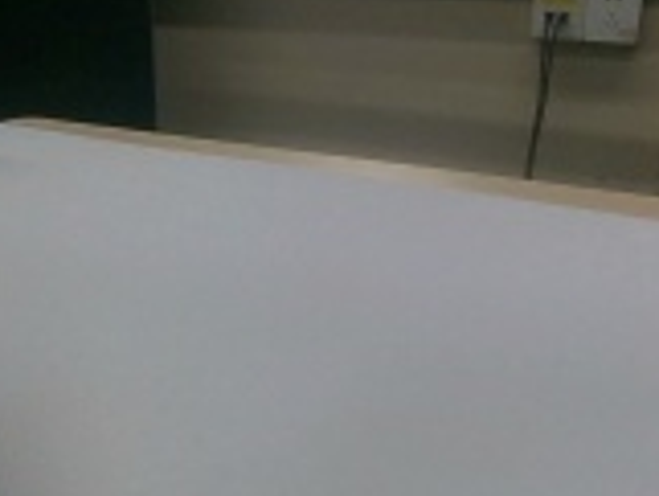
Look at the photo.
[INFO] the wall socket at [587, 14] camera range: 148.7 centimeters
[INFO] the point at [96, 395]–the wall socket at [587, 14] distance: 135.6 centimeters
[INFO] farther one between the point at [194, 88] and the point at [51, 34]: the point at [194, 88]
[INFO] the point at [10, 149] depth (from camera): 60.8 centimeters
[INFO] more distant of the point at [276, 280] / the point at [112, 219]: the point at [112, 219]
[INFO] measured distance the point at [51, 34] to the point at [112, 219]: 95.9 centimeters
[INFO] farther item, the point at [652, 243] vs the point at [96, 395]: the point at [652, 243]
